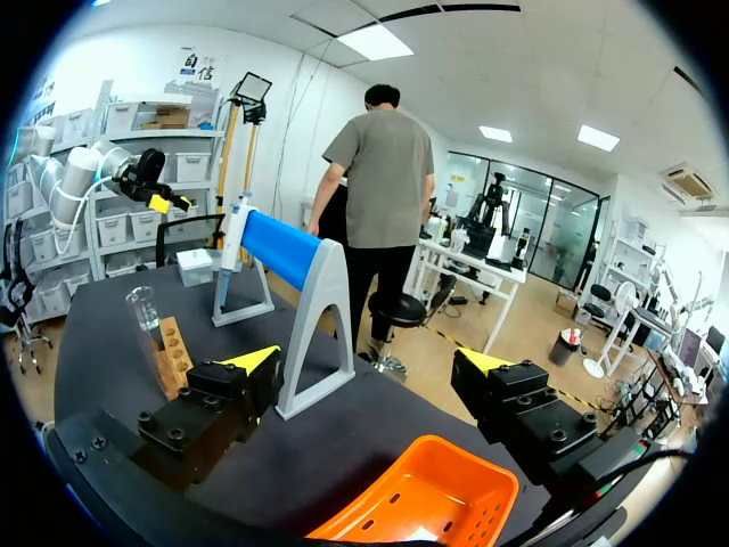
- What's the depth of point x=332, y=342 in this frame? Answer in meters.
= 0.51
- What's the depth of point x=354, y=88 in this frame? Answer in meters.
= 2.72
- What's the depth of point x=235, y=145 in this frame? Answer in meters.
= 1.94
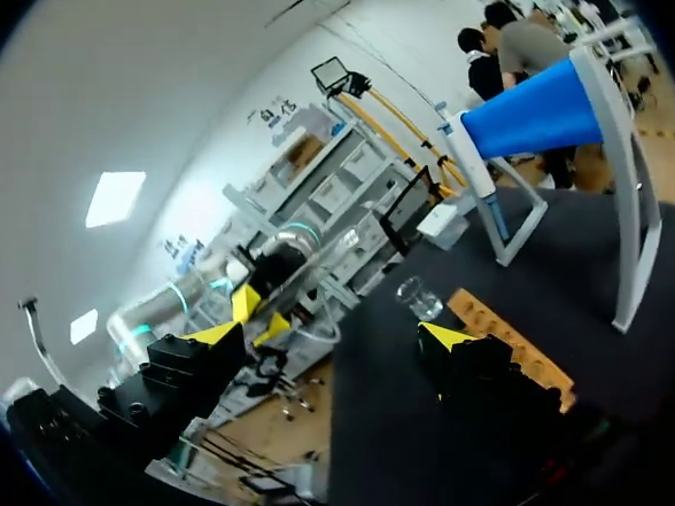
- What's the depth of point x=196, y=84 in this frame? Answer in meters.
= 1.44
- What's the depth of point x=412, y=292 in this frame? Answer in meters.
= 0.48
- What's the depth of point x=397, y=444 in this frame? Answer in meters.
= 0.28
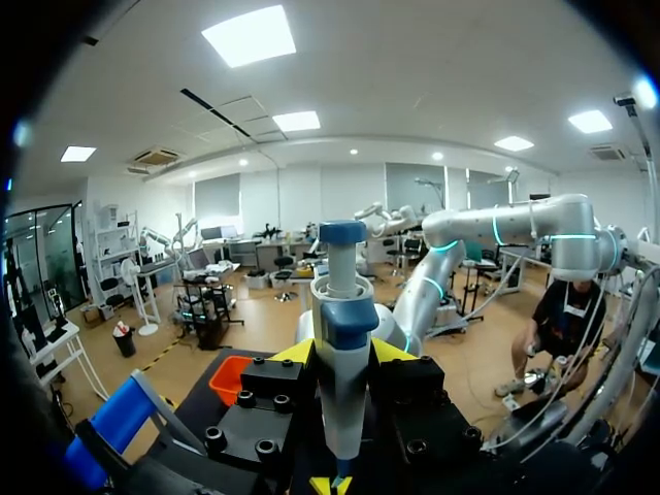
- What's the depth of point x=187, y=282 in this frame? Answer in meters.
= 1.62
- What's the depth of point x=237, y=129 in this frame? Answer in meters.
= 2.54
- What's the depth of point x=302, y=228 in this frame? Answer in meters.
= 5.21
